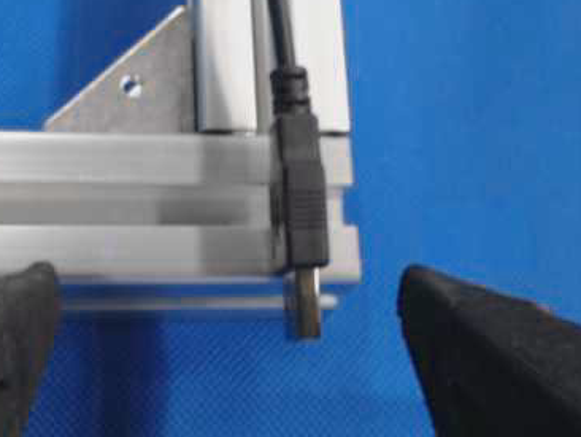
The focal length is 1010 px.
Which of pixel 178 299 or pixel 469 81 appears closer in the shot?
pixel 178 299

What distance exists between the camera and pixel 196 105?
0.675 ft

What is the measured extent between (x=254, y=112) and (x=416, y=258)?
0.051 metres

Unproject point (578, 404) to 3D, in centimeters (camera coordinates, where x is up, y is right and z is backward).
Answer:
(-1.7, 2.6, -9.2)

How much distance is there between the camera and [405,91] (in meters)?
0.239

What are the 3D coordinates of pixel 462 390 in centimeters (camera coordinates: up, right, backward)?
(-2.2, 2.2, -13.2)

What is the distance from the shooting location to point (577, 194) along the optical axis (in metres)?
0.239

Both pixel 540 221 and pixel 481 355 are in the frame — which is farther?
pixel 540 221

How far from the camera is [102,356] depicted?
202 millimetres

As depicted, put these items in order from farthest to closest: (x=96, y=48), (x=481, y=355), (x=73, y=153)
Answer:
(x=96, y=48)
(x=73, y=153)
(x=481, y=355)

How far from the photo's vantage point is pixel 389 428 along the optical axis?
0.687 feet

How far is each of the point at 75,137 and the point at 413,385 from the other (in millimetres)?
87

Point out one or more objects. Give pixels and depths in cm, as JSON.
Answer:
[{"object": "plug", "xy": [302, 220], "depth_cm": 17.5}]

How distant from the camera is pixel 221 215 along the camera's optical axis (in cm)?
20.0

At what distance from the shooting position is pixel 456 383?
133mm

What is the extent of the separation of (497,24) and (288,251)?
0.105 m

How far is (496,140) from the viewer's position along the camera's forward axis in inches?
9.42

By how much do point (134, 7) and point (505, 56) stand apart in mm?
89
